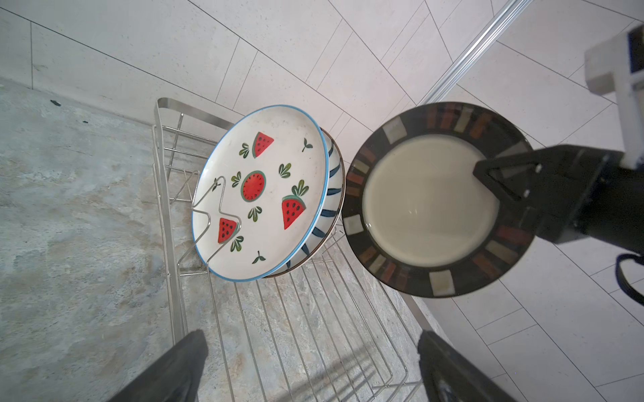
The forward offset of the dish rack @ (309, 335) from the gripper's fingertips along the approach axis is 15.6 centimeters.
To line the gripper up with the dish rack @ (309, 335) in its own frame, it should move 0.1 centimeters to the right and 20.5 centimeters down.
